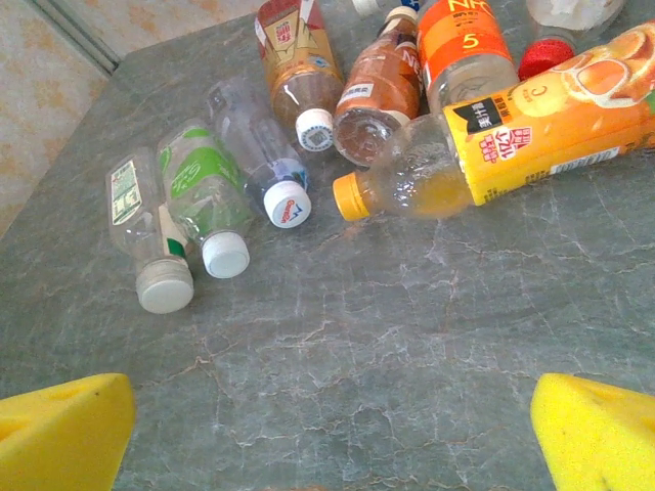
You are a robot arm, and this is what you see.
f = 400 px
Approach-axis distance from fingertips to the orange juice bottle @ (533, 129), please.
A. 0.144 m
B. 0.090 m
A
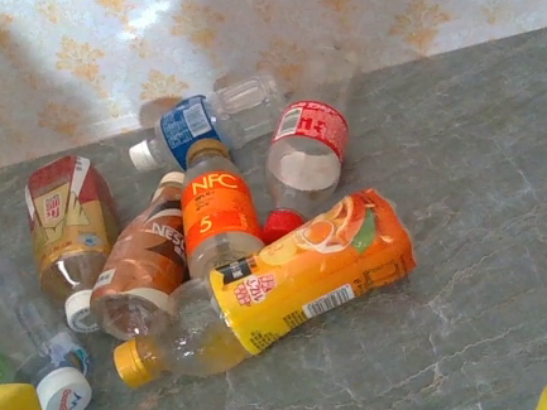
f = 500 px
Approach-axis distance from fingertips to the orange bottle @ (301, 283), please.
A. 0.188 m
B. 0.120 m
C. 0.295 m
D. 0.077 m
A
